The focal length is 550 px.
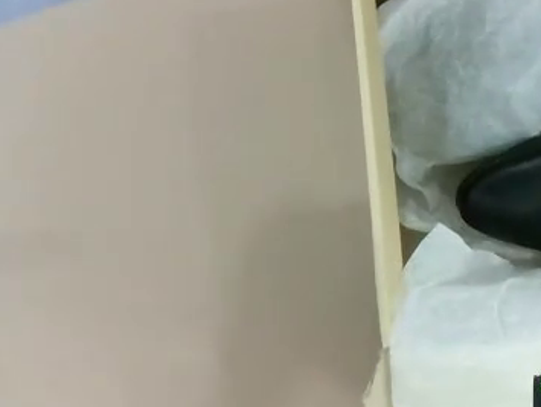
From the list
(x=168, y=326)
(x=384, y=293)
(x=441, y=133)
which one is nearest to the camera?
(x=384, y=293)

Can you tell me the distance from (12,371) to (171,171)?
0.933ft

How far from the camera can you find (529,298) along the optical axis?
0.278m

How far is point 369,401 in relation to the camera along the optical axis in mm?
284

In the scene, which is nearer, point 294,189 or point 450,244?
point 450,244

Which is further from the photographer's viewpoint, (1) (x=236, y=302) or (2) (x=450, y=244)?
(1) (x=236, y=302)

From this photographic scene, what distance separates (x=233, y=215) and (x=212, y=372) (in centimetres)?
13.7

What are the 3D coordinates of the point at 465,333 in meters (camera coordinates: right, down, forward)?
(0.105, 0.070, 0.281)

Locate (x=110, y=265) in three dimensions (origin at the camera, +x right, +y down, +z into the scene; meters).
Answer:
(-0.140, 0.053, 0.468)

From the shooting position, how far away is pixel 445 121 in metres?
0.323

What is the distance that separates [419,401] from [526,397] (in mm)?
67

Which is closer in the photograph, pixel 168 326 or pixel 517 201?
pixel 517 201

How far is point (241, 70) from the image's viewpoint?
1.368 ft

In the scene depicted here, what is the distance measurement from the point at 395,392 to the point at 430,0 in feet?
0.762

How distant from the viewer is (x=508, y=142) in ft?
1.023

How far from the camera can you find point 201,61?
425 mm

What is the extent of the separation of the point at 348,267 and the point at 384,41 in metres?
0.174

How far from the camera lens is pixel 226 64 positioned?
0.420 meters

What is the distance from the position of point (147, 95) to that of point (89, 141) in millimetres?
67

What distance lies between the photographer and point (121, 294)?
46.9 cm

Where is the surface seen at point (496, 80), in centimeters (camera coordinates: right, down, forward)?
(12.8, -7.3, 29.7)

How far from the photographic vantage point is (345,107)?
399 millimetres

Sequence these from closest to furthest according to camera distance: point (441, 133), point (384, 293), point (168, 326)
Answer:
point (384, 293), point (441, 133), point (168, 326)
